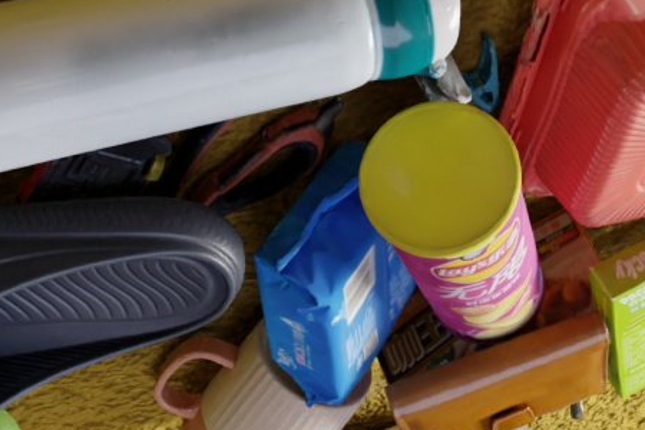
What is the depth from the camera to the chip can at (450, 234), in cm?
66.9
